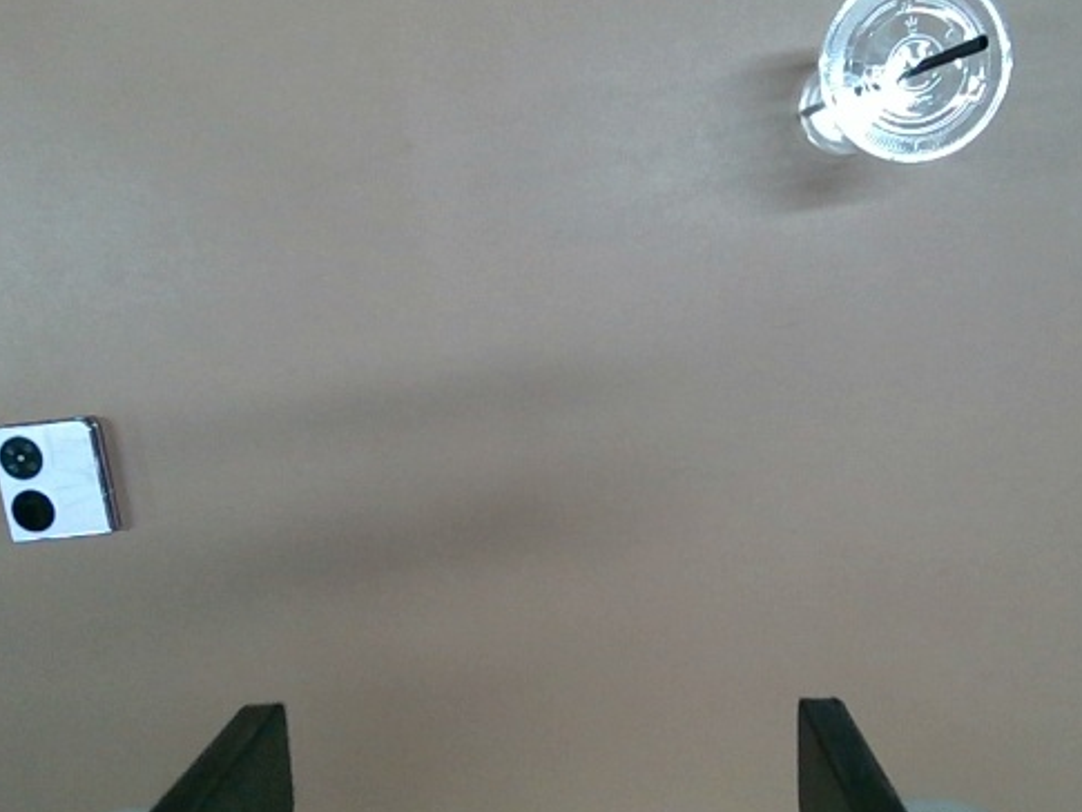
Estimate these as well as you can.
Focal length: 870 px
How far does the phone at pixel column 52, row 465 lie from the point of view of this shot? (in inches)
24.1
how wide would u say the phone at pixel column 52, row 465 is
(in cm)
8.0
